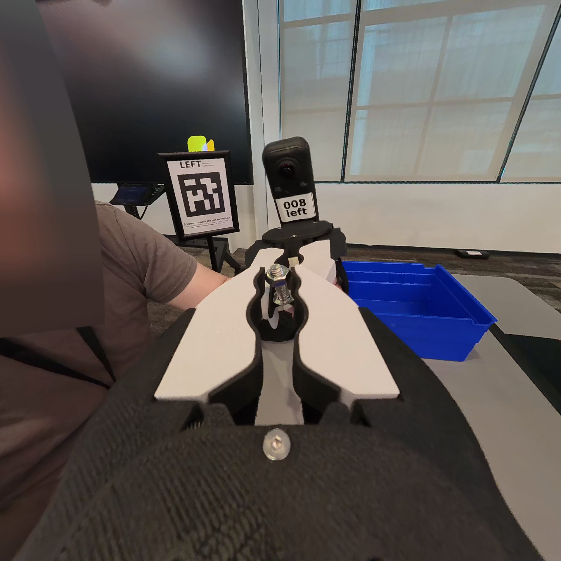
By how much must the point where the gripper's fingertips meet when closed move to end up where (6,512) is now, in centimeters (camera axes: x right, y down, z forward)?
(-32.8, 28.5, 13.7)

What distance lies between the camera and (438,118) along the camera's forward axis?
231.2cm

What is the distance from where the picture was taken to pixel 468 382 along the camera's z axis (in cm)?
38.5

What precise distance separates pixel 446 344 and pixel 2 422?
61.2 centimetres

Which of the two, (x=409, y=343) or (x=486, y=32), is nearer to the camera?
(x=409, y=343)

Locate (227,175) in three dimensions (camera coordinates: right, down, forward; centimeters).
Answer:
(-20.4, -40.6, 91.2)

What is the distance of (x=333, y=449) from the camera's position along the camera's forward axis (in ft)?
0.162

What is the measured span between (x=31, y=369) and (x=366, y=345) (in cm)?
40.1

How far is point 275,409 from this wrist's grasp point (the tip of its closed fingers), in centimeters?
28.9

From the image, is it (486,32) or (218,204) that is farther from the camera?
(486,32)

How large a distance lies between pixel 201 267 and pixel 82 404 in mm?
279

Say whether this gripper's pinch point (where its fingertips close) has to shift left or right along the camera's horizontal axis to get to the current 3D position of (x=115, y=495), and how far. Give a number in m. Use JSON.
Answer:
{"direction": "left", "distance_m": 0.029}

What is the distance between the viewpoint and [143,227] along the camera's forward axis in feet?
1.306

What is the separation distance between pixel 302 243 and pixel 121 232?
309 mm

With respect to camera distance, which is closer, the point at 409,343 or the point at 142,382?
the point at 142,382

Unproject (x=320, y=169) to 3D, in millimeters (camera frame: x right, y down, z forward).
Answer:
(459, -1290, 2731)

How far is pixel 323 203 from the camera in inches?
111.18

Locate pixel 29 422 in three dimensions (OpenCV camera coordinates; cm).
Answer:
(-29.7, 16.8, 27.9)

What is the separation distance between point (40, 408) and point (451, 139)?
129.52 inches

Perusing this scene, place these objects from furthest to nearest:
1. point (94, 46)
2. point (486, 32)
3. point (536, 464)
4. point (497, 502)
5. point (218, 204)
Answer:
1. point (486, 32)
2. point (94, 46)
3. point (218, 204)
4. point (536, 464)
5. point (497, 502)

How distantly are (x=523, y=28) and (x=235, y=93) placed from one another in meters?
2.598

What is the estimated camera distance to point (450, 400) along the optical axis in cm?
6.3

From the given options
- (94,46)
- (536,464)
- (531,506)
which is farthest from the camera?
(94,46)

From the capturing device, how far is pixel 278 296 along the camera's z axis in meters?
0.148

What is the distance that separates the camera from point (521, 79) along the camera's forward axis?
2076 mm

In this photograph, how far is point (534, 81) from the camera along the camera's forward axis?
2.063m

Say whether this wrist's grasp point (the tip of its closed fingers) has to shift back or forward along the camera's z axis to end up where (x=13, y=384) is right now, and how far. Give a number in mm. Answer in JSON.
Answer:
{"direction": "forward", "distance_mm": 126}
